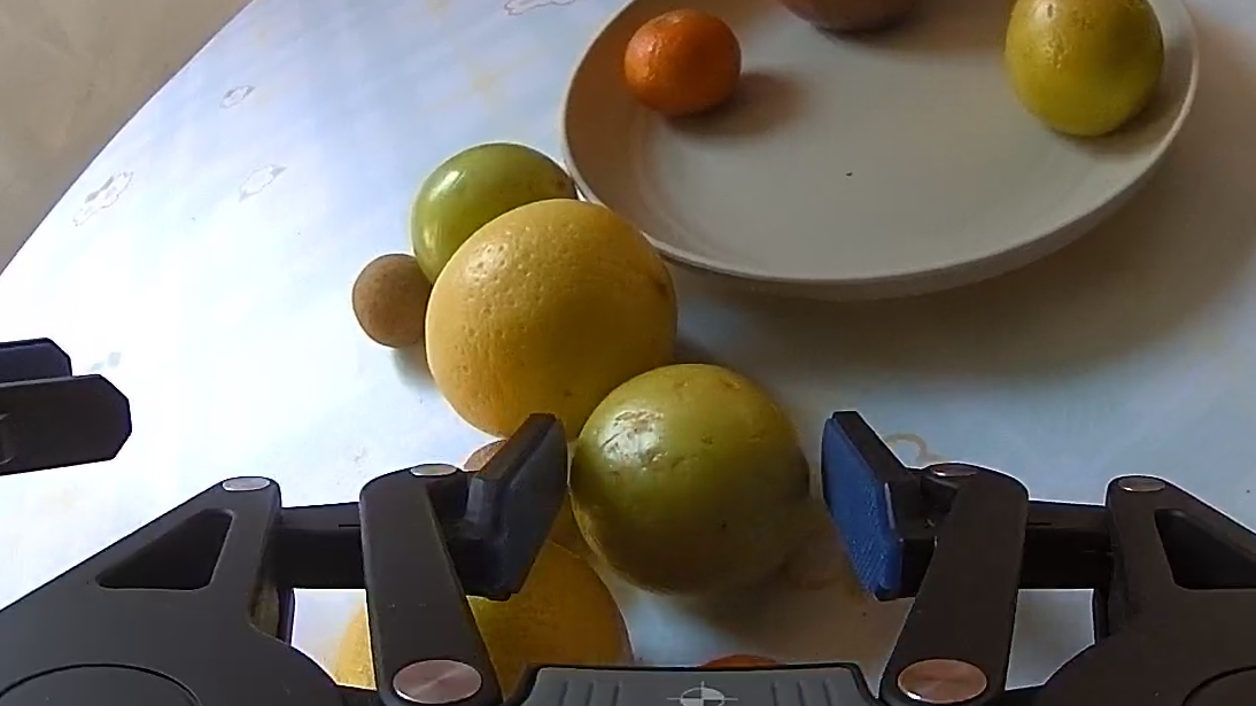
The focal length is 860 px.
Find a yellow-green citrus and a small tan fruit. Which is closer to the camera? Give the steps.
Yellow-green citrus: pixel (1083, 48), depth ≈ 20.4 cm
Small tan fruit: pixel (390, 301), depth ≈ 23.8 cm
Depths: 20.4 < 23.8
Answer: yellow-green citrus
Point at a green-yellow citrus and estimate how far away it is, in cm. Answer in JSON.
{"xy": [689, 475], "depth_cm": 12.7}
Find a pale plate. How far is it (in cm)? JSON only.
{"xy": [962, 220], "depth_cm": 21.7}
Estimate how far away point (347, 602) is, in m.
0.19
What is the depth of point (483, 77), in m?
0.35
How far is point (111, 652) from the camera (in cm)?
5.1
